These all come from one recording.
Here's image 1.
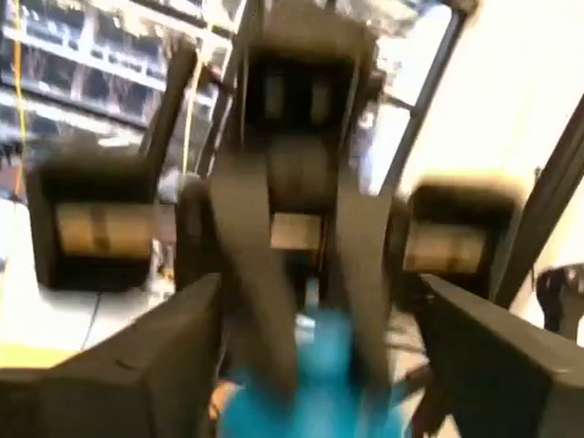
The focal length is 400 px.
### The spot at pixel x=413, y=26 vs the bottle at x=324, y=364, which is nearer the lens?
the bottle at x=324, y=364

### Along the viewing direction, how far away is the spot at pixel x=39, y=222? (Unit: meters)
0.145m

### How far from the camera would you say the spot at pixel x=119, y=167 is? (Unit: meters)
0.145m

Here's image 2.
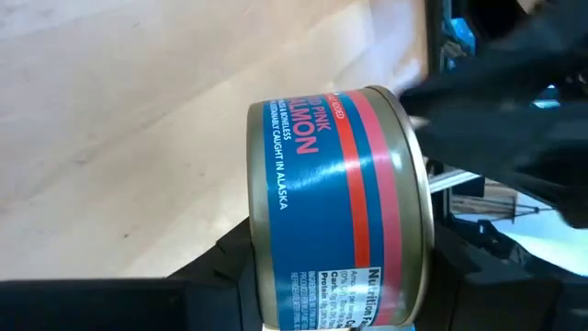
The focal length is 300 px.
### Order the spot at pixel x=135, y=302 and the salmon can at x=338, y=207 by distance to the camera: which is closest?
the spot at pixel x=135, y=302

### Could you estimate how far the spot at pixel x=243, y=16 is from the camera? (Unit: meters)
0.177m

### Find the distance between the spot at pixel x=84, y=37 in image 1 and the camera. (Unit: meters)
2.651m

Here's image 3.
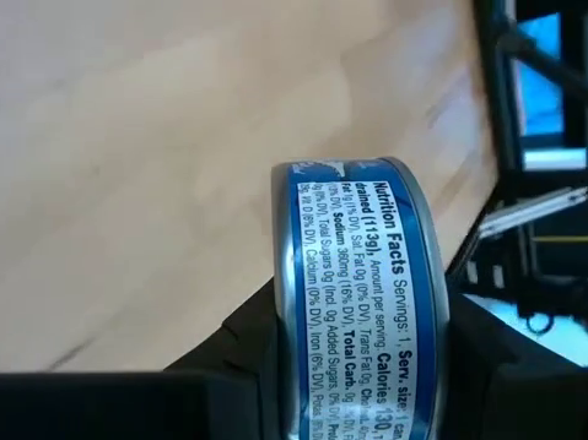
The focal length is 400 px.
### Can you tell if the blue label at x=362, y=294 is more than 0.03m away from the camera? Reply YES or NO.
YES

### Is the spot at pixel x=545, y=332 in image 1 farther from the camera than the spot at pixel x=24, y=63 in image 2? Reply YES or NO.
NO

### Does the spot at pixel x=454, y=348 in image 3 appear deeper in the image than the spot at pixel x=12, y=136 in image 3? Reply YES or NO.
NO

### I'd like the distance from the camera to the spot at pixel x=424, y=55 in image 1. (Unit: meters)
2.767m

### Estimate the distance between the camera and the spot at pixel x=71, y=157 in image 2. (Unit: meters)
0.115m

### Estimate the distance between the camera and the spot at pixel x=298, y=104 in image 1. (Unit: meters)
0.168m

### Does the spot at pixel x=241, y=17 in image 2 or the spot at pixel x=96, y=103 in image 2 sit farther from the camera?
the spot at pixel x=241, y=17 in image 2

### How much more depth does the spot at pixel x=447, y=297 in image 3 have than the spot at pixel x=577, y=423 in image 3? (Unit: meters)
0.037m

